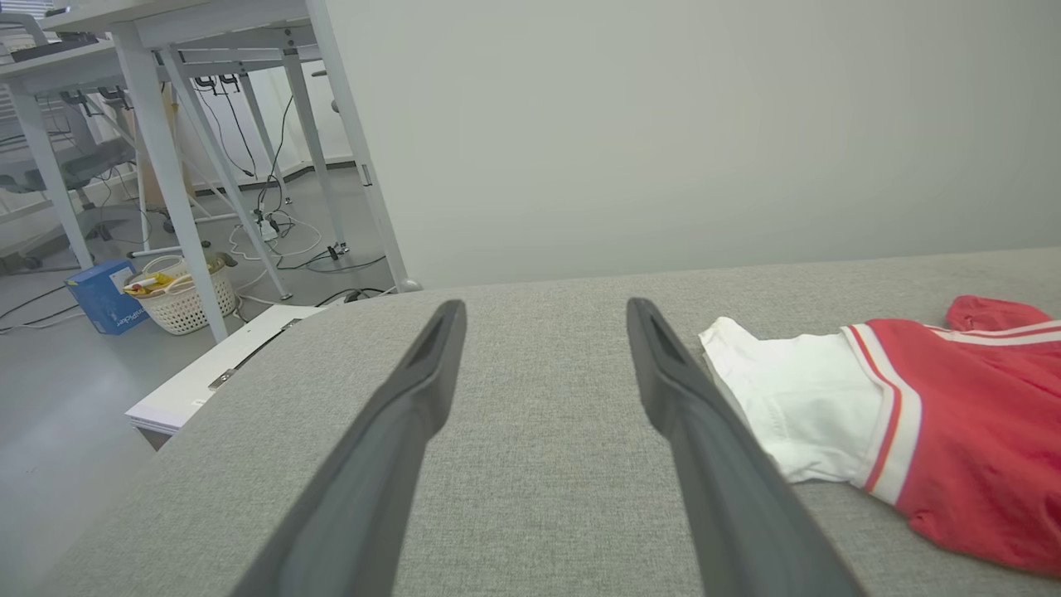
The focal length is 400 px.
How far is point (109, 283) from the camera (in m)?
1.192
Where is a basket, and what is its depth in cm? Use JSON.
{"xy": [171, 303], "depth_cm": 111.9}
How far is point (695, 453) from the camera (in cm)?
6.7
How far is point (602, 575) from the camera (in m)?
0.182
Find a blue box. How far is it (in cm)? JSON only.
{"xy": [112, 309], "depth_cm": 120.9}
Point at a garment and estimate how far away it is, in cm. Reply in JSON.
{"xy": [933, 429], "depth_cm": 18.5}
